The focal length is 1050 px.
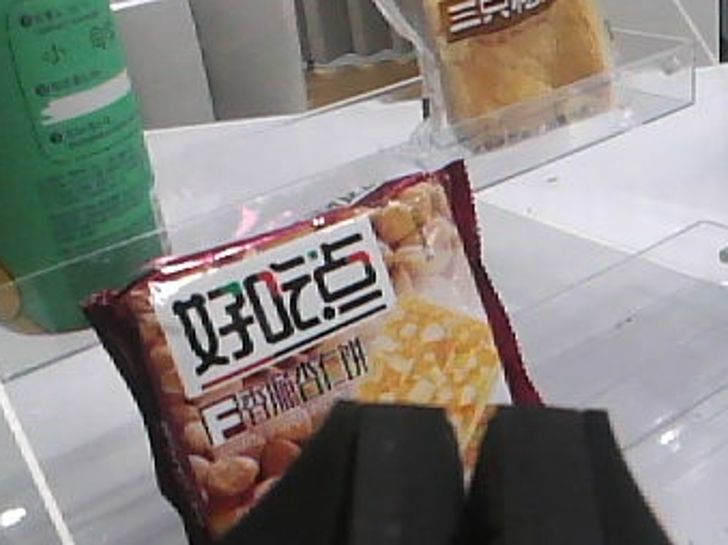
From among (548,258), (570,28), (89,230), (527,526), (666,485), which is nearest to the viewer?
(527,526)

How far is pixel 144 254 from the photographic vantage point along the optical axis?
0.365 meters

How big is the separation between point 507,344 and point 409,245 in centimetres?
5.9

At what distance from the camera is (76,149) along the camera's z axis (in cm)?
35.0

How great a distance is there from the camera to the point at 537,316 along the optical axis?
534mm

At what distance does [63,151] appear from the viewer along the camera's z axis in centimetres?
34.8

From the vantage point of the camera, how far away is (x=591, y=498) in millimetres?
95

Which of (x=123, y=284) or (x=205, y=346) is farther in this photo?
(x=123, y=284)

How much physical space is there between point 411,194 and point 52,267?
0.121 meters

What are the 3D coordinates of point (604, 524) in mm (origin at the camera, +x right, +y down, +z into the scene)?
(21, 22, 92)

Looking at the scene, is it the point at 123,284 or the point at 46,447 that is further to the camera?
the point at 46,447

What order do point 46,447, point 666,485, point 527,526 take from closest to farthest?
point 527,526 < point 666,485 < point 46,447

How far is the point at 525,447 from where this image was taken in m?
0.103

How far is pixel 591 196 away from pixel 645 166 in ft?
0.202

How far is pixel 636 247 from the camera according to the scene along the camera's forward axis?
0.588 meters

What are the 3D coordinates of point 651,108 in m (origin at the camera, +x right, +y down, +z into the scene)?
(0.136, -0.078, 0.487)

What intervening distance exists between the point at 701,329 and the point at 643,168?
22.5 centimetres

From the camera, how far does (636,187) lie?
2.197 ft

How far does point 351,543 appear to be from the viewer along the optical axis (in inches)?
3.56

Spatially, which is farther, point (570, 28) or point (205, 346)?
point (570, 28)

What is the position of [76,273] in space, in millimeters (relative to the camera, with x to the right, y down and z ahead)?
(-93, 0, 356)

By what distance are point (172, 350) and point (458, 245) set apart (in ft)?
0.363

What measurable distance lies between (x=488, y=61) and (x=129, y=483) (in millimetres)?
236
